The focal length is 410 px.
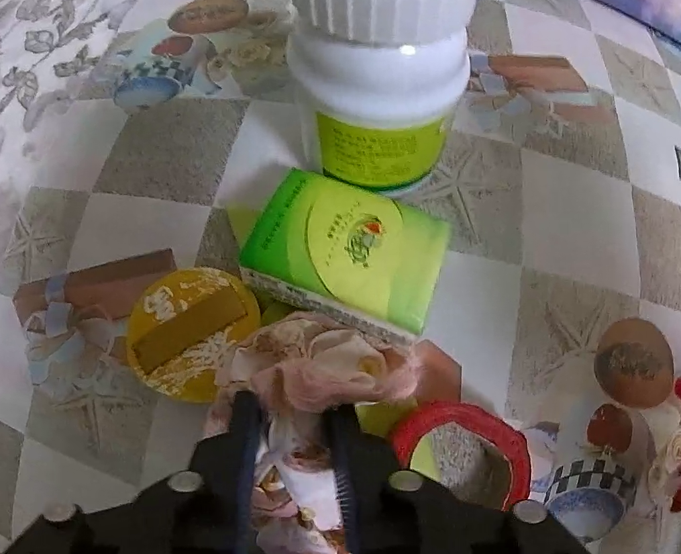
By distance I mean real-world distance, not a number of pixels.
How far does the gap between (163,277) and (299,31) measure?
0.111 m

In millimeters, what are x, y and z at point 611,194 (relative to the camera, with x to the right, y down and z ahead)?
(136, -42, 170)

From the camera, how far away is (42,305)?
15.6cm

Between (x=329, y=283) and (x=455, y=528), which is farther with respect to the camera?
(x=329, y=283)

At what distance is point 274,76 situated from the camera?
0.190 meters

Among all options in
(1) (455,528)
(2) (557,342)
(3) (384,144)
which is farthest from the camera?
(2) (557,342)

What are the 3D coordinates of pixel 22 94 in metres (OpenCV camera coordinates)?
(-0.214, -0.133, 0.201)

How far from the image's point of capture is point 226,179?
0.172 metres

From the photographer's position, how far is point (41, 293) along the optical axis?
158mm

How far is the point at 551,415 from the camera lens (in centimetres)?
14.2

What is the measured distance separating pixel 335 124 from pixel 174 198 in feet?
0.293

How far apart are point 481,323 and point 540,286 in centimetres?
3.2

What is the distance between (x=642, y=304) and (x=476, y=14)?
0.186 metres

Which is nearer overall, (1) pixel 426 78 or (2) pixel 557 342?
(1) pixel 426 78

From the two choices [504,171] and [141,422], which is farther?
[504,171]

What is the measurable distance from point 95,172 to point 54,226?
0.034 metres

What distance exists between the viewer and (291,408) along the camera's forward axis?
0.346 feet

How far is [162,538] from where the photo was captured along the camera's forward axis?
5.5 centimetres

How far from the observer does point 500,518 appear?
2.76 inches

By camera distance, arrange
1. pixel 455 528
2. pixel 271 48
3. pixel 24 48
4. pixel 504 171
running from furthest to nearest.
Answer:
pixel 24 48 → pixel 271 48 → pixel 504 171 → pixel 455 528

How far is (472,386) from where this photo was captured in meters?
0.147

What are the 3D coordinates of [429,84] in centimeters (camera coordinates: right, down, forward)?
(2.5, -5.3, 10.3)

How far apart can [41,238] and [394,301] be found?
0.568ft
